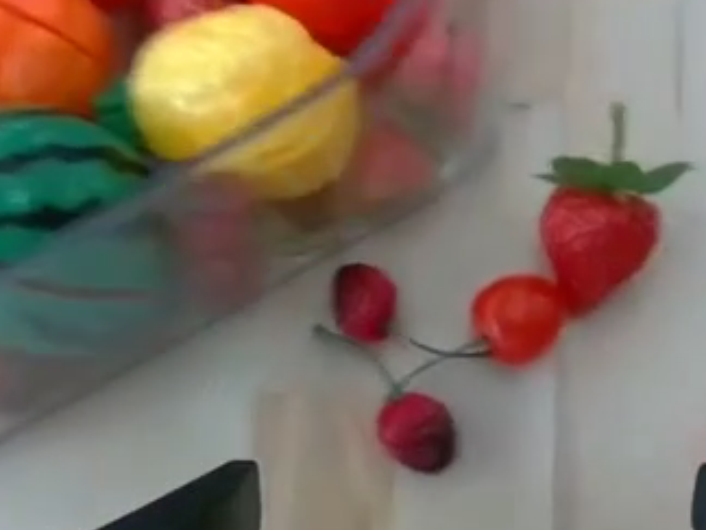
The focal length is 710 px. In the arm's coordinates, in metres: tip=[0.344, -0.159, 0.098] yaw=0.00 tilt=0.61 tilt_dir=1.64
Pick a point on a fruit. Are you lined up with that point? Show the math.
Fruit: at (600, 219)
Spot straight below the gripper: (470, 521)
Error right in the image ~ 0.035 m
Error up in the image ~ 0.074 m
Image right, in the arm's axes = (cos(yaw), sin(yaw)) = (cos(0.00), sin(0.00)) = (1.000, 0.000)
Image up, in the arm's axes = (-sin(yaw), cos(yaw)) = (0.000, 1.000)
Move = error right * image right + error up * image up = 0.035 * (1.000, 0.000) + 0.074 * (0.000, 1.000) = (0.035, 0.074) m
Goal = tip + move = (0.344, -0.159) + (0.035, 0.074) = (0.379, -0.085) m
Length of the move = sqrt(0.035**2 + 0.074**2) = 0.082 m
Lined up (within 0.02 m)? 0.082 >= 0.02, so no
